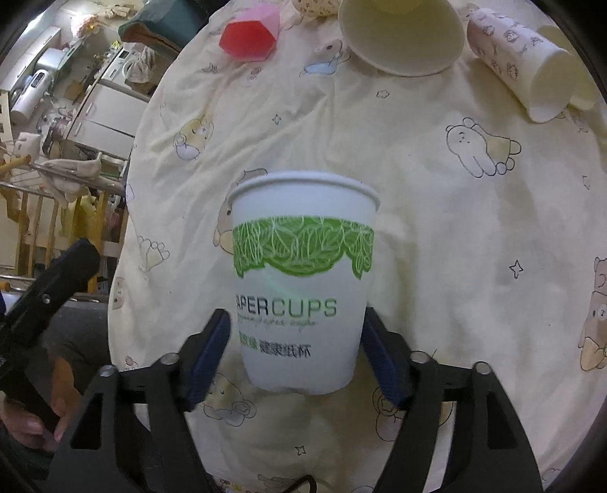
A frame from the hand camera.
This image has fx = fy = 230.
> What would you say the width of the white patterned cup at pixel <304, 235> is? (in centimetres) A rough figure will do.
5 cm
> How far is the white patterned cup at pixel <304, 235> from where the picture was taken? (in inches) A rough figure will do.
3 in
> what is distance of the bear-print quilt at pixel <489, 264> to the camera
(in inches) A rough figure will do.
4 in
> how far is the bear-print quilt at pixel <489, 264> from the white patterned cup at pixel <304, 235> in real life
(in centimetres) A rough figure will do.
10 cm
